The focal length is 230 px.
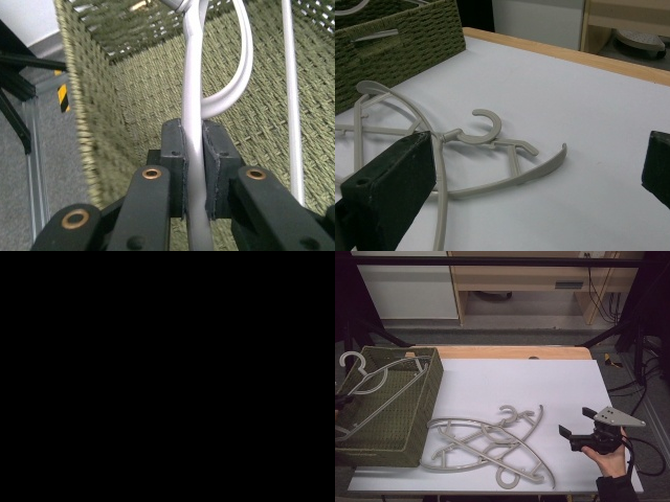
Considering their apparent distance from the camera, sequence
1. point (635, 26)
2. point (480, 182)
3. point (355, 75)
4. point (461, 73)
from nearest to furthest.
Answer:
1. point (480, 182)
2. point (355, 75)
3. point (461, 73)
4. point (635, 26)

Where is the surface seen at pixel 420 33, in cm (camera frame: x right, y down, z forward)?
(-16.5, -18.7, 46.8)

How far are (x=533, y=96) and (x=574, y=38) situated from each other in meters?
1.297

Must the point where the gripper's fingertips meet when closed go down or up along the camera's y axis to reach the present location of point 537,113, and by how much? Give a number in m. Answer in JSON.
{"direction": "up", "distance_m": 0.025}

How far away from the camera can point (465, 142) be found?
29.7 cm

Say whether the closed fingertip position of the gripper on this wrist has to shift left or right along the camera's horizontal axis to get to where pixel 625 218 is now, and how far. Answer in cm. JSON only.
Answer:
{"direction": "right", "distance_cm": 10.6}

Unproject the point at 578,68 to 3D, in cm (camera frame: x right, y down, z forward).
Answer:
(15.1, -11.4, 44.4)

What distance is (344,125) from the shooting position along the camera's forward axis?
365 mm

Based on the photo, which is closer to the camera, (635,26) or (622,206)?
(622,206)

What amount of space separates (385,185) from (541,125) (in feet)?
0.931

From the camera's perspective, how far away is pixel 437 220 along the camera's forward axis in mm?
244

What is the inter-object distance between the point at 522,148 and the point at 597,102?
0.500 ft

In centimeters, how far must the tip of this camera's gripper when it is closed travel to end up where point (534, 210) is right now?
15.2

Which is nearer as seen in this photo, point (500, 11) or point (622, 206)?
point (622, 206)

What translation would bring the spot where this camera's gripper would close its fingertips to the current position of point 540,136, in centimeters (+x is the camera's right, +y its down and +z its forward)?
(3.7, 0.9, 20.5)

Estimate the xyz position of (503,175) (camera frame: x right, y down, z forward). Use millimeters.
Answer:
(1, 60, 277)

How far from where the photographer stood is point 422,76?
48.8 cm

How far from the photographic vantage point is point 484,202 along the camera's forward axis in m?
0.252

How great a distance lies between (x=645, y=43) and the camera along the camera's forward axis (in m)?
1.572

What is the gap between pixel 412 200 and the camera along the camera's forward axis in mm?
78

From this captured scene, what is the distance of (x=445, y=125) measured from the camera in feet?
1.179

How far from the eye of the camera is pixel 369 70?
0.424 m

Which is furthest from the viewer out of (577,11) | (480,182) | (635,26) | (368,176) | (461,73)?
(577,11)

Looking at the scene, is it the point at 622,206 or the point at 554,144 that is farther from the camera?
the point at 554,144

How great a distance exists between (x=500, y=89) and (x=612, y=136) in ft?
0.687

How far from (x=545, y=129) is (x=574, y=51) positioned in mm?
298

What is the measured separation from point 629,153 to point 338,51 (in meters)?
0.462
